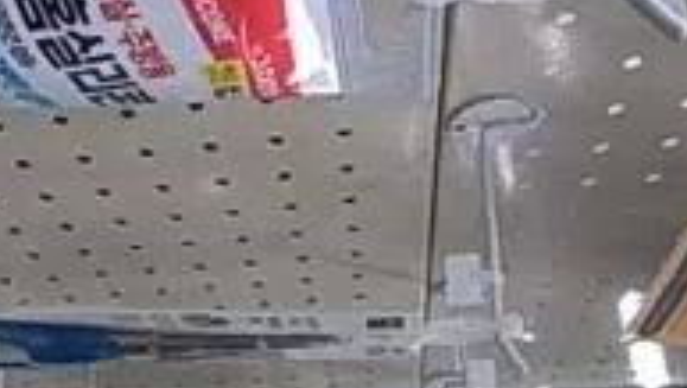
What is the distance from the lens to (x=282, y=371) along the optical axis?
1.933 feet

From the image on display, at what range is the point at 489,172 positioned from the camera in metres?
0.365

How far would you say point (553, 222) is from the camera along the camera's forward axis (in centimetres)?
41.4

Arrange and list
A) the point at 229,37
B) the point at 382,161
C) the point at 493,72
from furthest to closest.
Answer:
1. the point at 382,161
2. the point at 493,72
3. the point at 229,37

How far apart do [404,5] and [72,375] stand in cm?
51.4

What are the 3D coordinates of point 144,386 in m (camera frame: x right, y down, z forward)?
(-0.157, 0.151, 0.606)

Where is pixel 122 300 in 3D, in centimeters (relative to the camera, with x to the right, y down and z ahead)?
(-13.5, 6.5, 46.6)

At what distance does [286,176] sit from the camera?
0.362 m

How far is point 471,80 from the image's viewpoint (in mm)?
309

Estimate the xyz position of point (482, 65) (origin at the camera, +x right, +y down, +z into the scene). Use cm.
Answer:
(5.2, -4.9, 30.1)

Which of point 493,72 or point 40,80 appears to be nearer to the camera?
point 40,80

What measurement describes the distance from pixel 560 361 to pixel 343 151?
1.091 ft

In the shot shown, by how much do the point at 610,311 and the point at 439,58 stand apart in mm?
287

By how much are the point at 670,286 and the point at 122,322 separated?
0.193 m

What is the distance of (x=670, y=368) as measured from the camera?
626 mm

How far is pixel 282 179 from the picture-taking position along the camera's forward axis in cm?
36.2

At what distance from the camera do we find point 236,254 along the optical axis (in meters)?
0.423

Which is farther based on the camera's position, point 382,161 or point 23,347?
point 382,161

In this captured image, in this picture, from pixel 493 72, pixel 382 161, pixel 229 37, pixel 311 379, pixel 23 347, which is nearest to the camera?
pixel 229 37

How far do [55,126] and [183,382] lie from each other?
336 mm

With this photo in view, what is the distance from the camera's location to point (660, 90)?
1.064ft

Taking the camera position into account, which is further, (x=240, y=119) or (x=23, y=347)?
(x=240, y=119)

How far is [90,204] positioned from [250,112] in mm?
107
